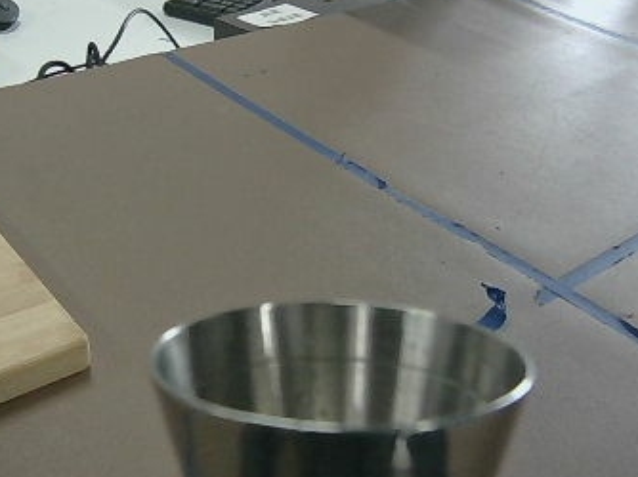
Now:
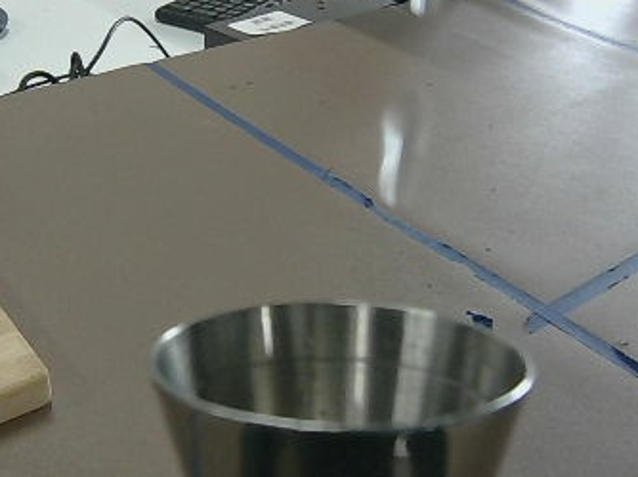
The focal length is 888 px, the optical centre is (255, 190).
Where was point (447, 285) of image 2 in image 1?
[460, 261]
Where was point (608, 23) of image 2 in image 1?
[608, 16]
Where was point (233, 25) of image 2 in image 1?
[243, 18]
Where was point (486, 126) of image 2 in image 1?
[493, 114]
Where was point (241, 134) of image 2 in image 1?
[257, 120]
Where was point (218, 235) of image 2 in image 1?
[240, 214]
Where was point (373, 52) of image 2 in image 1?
[381, 43]
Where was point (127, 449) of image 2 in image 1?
hidden
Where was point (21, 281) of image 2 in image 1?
[54, 256]
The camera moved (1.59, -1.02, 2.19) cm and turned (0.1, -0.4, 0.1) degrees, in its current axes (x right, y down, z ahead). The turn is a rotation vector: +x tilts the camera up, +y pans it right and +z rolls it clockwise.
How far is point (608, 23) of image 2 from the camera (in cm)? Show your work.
In image 1: (608, 16)
Lens distortion: small
Corrected for the turn = (608, 16) rotated by (-0.1, 0.4, -0.1) degrees = (615, 17)
Parallax in x = 615 - 608 = 7 px, too small to triangulate
Depth ≈ 87.9 cm
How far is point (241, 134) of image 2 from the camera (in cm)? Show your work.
In image 1: (257, 120)
Lens distortion: small
Corrected for the turn = (257, 120) rotated by (-0.1, 0.4, -0.1) degrees = (263, 122)
Parallax in x = 263 - 241 = 22 px
Pixels from centre = 263 - 255 = 8 px
Depth = (focal length · move right - pixels from centre · move ahead) / parallax = (888 · 1.59 - 8 · 2.19) / 22 = (1411.92 - 17.52) / 22 = 1394.4 / 22 = 63.4 cm
